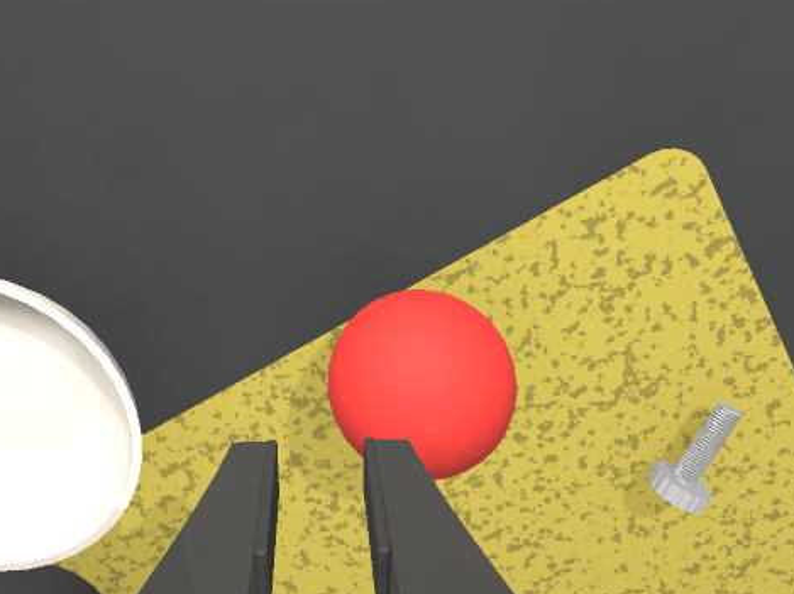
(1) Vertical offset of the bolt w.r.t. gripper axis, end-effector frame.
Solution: down: 0.06 meters
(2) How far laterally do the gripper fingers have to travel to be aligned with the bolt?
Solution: right: 0.13 meters
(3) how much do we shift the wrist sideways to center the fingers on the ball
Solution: right: 0.03 meters
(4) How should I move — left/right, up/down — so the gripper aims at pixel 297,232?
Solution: left: 0.01 meters / up: 0.02 meters
